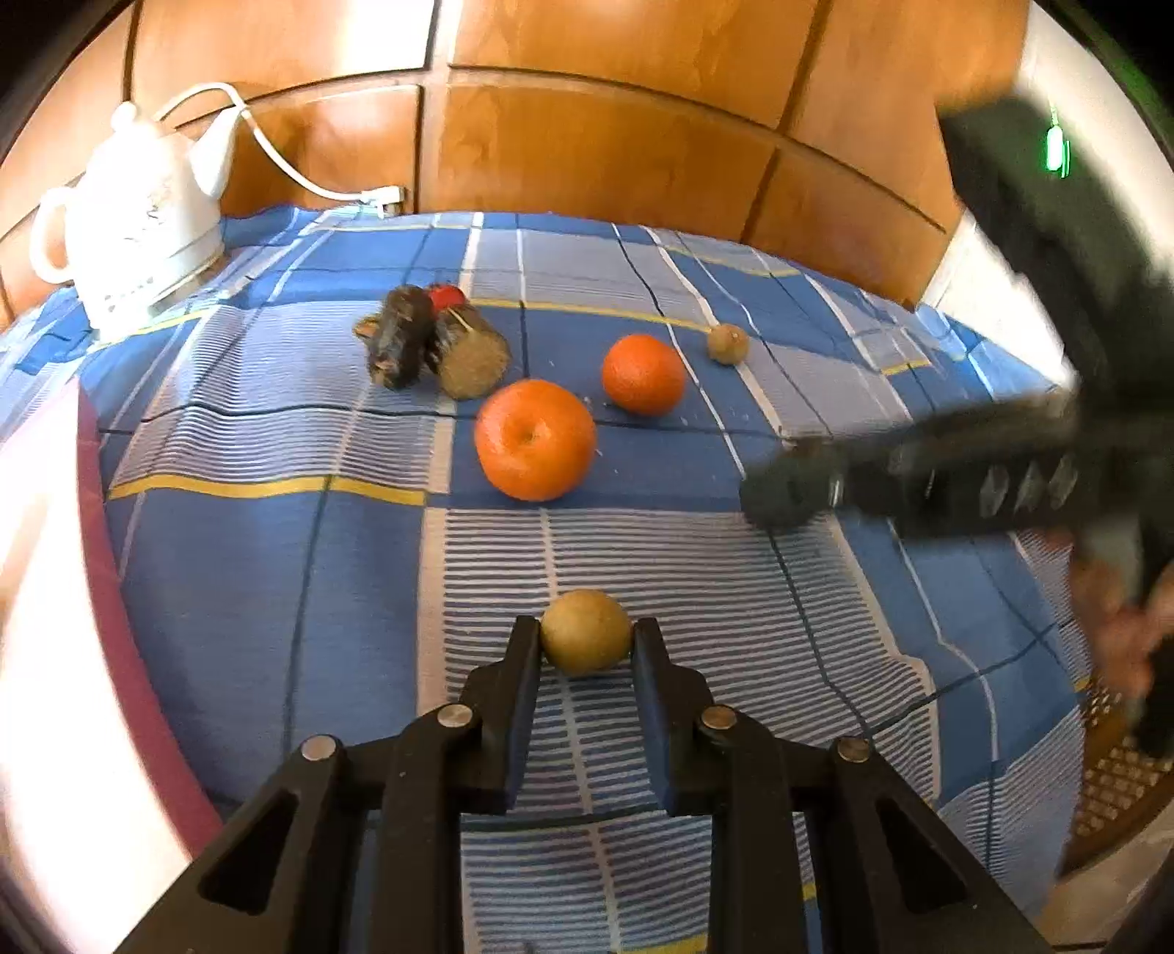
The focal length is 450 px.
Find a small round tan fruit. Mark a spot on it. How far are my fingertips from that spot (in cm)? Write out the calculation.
Where the fingertips would meet: at (583, 629), depth ≈ 13.1 cm
Small round tan fruit: at (585, 624), depth ≈ 10.9 cm
Forward = object depth - fingertip depth = 10.9 - 13.1 = -2.2 cm
Right of the fingertips ≈ 0.1 cm
Down from the fingertips ≈ -0.7 cm
Total distance = √(forward² + right² + down²) = √((-2.2)² + 0.1² + (-0.7)²) = 2.3 cm
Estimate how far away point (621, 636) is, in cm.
11.2
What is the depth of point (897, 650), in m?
0.147
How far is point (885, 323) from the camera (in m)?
0.427
